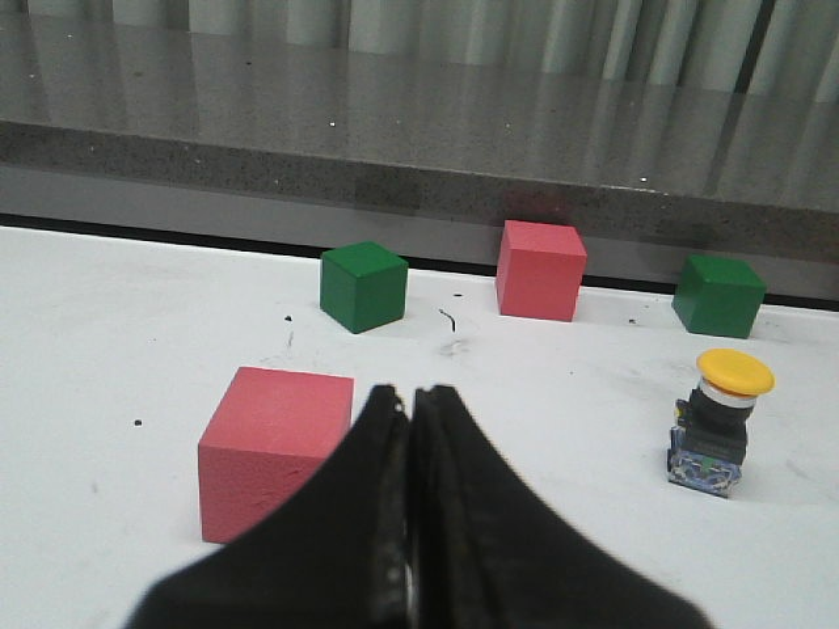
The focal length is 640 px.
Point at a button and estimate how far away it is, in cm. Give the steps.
Pixel: (713, 422)
Edge pixels: (690, 487), (740, 352)
Size in pixels = √((740 − 690)² + (487 − 352)²) = 144 px
Actual size ≈ 8.1 cm
Distance = focal length × actual size / size in pixels = 640 × 8.1 / 144 = 36.0 cm
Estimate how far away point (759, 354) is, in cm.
50.9
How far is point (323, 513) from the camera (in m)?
0.07
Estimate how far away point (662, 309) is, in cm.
56.1
